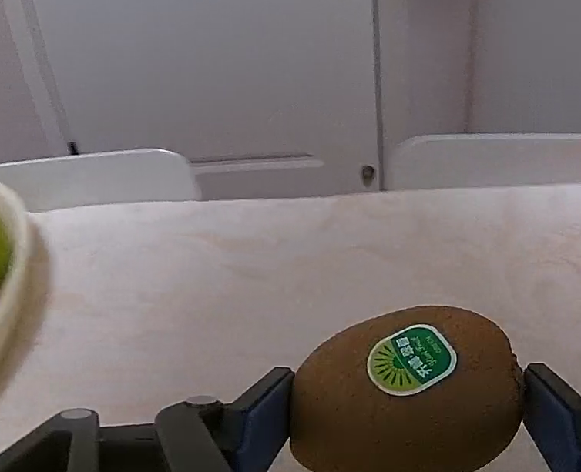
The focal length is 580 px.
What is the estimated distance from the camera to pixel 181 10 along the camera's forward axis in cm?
113.4

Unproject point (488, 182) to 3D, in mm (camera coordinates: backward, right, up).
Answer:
(-288, 103, 29)

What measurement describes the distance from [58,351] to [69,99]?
3.913 feet

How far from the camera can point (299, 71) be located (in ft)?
3.945

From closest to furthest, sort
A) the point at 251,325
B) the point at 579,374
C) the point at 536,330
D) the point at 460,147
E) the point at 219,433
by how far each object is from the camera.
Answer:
the point at 219,433, the point at 579,374, the point at 536,330, the point at 251,325, the point at 460,147

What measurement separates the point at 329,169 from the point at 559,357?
1.168 m

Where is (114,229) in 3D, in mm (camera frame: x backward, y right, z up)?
(-315, -100, 4)

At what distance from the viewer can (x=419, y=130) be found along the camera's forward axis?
1263 millimetres

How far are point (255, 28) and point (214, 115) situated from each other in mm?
237

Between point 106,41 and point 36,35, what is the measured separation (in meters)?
0.188

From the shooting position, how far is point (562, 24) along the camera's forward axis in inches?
19.98

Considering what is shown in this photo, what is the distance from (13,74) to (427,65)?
94.6 centimetres

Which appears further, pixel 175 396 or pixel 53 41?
pixel 53 41

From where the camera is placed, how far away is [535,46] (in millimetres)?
618

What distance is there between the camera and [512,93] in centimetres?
76.3

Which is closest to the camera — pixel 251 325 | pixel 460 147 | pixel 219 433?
pixel 219 433

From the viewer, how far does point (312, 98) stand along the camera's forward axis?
4.073 feet

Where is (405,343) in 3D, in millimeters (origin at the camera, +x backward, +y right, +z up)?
(-129, 26, -25)

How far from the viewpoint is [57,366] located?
24.8 centimetres

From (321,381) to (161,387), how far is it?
0.121 m

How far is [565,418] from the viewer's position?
3.89 inches

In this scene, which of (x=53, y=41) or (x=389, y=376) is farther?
(x=53, y=41)

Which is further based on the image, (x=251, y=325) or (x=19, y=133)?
(x=19, y=133)
